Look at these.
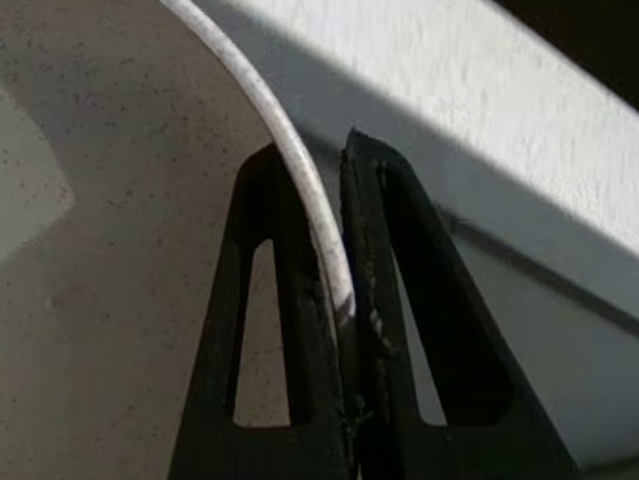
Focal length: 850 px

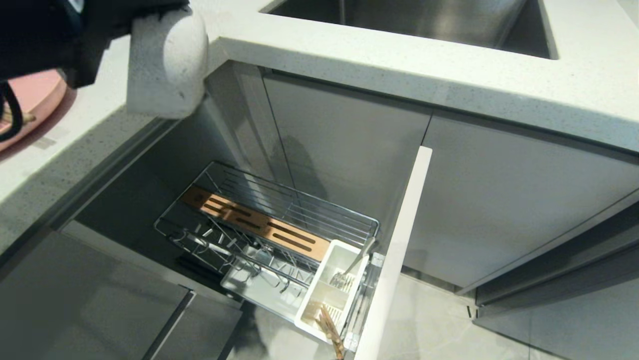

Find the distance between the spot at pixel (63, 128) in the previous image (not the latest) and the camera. about 163 millimetres
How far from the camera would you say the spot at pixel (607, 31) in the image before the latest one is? about 619 millimetres
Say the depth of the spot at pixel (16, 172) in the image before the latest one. about 170 millimetres
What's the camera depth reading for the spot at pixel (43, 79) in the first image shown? about 157 millimetres
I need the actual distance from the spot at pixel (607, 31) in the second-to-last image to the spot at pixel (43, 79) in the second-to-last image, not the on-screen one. about 543 millimetres
